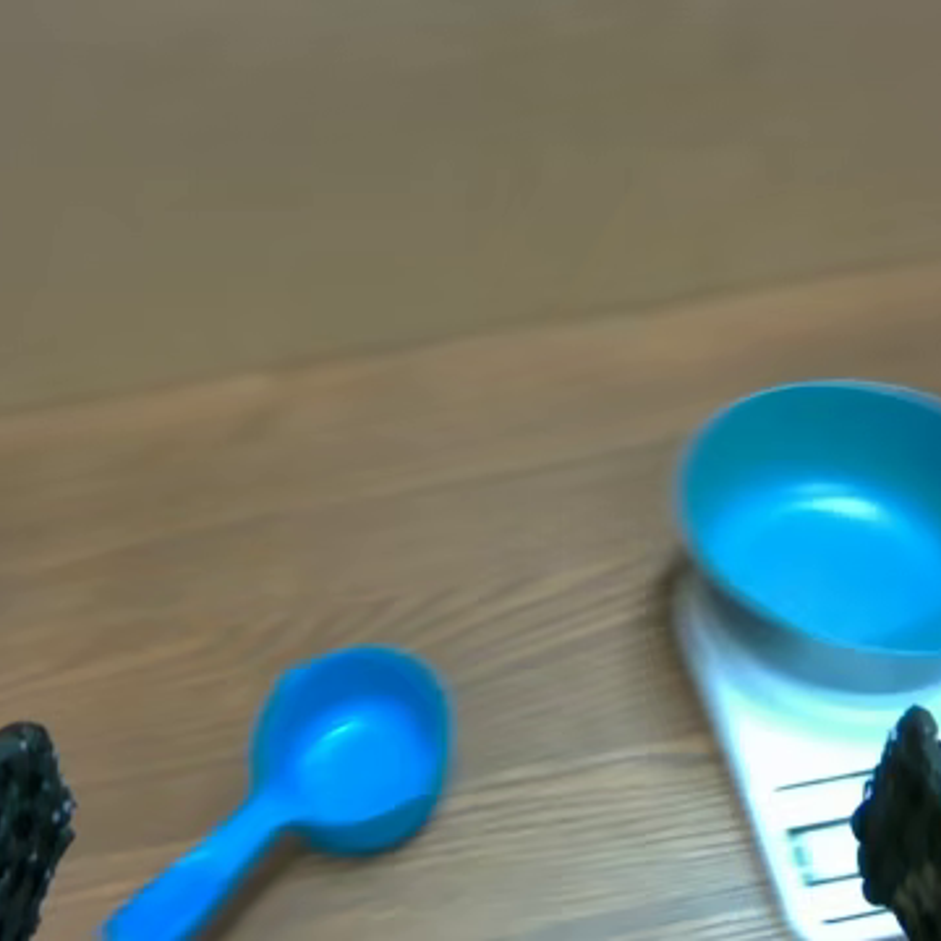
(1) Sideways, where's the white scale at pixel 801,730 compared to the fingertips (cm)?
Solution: Right by 14.9 centimeters.
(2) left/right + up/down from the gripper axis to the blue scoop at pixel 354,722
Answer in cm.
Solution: Left by 6.4 centimeters, down by 23.1 centimeters.
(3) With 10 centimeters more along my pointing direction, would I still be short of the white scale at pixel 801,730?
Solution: Yes.
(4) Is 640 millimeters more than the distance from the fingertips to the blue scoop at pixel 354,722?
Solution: Yes.
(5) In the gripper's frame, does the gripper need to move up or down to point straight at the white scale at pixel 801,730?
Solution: Down.
